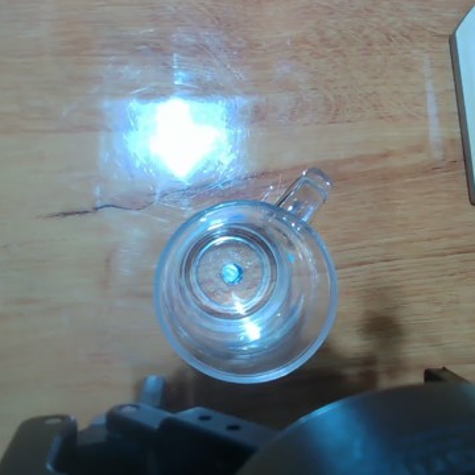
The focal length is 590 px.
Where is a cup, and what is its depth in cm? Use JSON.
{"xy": [247, 292], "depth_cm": 42.2}
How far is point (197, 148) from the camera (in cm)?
42.3
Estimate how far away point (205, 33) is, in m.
0.421
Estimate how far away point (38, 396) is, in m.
0.428
